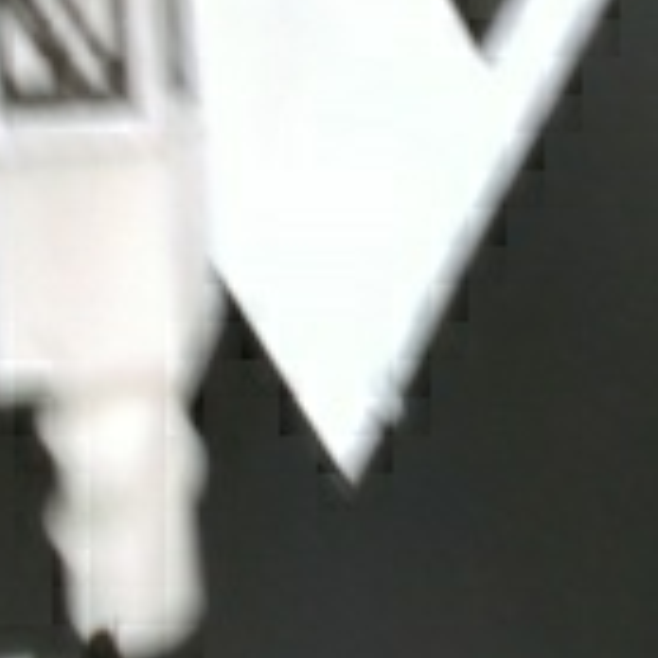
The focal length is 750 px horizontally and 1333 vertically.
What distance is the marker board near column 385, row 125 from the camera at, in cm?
Around 14.0 cm.
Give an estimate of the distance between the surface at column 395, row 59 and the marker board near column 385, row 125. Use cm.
About 0.7 cm, straight-line.
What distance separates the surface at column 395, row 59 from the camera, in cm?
It's 13.9 cm away.
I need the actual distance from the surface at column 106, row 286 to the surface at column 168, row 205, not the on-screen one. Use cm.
About 1.1 cm, straight-line.
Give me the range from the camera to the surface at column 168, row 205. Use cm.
The camera is 11.3 cm from the surface at column 168, row 205.
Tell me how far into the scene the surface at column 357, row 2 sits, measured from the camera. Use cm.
It's about 13.8 cm away.
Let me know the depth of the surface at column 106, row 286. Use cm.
Depth: 11.4 cm.
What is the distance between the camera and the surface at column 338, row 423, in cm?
Roughly 14.6 cm.
